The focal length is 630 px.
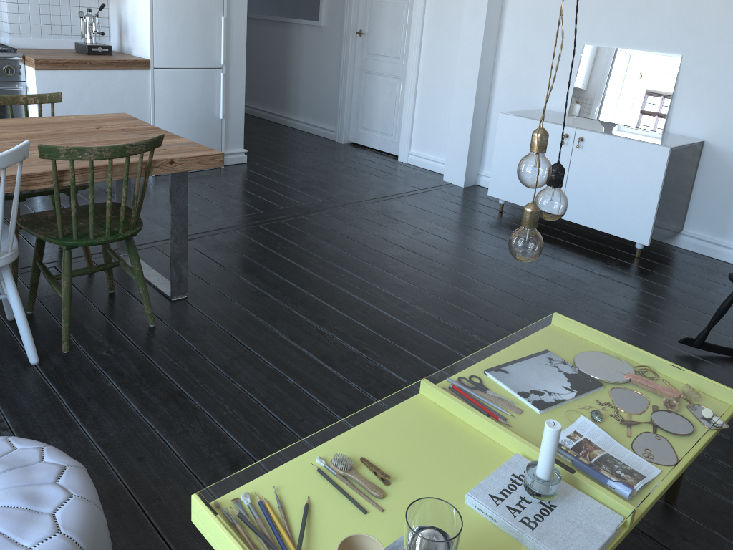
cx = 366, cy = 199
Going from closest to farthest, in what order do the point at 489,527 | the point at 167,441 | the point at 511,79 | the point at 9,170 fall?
the point at 167,441 → the point at 9,170 → the point at 511,79 → the point at 489,527

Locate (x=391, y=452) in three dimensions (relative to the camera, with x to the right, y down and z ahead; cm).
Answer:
(36, 365, 911)

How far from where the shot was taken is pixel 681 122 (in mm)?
4132

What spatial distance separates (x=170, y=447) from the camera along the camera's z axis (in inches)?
78.0

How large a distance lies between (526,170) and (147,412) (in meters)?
1.54

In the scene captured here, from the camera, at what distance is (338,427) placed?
850 cm

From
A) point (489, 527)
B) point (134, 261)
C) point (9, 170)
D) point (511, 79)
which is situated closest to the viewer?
point (9, 170)

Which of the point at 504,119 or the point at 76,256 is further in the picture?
the point at 504,119

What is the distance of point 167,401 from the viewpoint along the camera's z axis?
2.19m

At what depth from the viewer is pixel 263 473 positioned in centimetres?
843

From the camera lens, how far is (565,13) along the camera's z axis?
460cm

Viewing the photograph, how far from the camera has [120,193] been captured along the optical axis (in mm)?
3226

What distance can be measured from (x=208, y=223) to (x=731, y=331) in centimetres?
294

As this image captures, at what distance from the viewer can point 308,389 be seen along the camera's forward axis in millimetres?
2328

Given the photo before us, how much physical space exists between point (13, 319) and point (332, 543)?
7.92 m

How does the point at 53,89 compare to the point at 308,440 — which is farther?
the point at 308,440

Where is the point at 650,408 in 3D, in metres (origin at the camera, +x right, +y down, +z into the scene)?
(4.07, 2.99, 9.04)

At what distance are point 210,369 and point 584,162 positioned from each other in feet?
9.00

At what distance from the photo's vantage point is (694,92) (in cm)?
405

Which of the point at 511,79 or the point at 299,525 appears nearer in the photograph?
the point at 511,79

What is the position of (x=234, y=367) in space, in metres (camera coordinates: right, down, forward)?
(-0.51, 0.65, 2.44)

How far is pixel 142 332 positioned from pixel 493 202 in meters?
3.04

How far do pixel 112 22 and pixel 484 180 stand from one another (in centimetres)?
327
